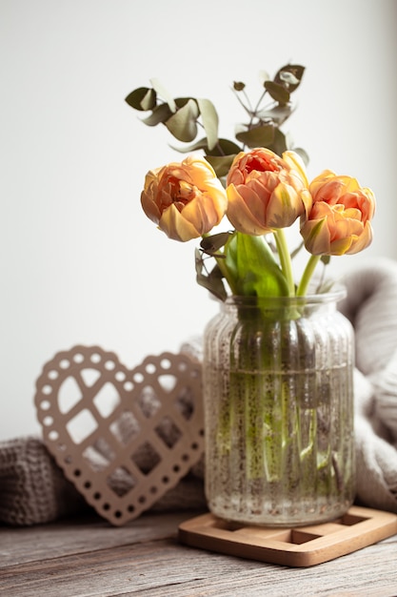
Q: What depth would a depth sensor at the camera report for the ribbed glass jar? Spell it out.
A: Nine hundred twenty-seven millimetres
Q: Does the flower arrangement at 263,301 fall at a range of less than 1600 millimetres from the camera?
A: Yes
Q: What distance is the surface at 249,18 from the camera at? Spell it out.
A: One thousand two hundred twenty millimetres
Q: Compute the depth of the green leaf at 254,267 in camera coordinates. Spell it out.
A: Nine hundred twenty-eight millimetres
Q: What's the camera depth reading for the green stem at 285,259? Spell it out.
A: Nine hundred twenty-six millimetres
Q: From where this photo was taken, how far away is the surface at 91,171? Spell it out.
A: One thousand one hundred thirty-two millimetres
Q: how far away is the surface at 29,365 from the camera in this shot
Spell it out.
A: One thousand one hundred ten millimetres
